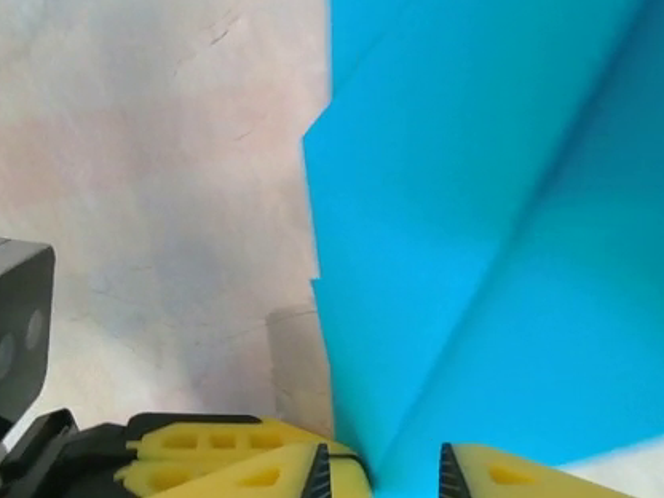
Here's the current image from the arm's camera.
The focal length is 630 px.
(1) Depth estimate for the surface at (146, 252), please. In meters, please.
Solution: 0.241
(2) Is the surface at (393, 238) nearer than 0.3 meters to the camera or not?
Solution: Yes.
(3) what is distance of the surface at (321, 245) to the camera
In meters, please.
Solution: 0.167
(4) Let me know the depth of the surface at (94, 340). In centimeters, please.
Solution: 30.4
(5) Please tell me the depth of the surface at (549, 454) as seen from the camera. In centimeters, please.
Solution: 13.3
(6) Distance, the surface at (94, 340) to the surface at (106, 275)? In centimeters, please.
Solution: 4.8
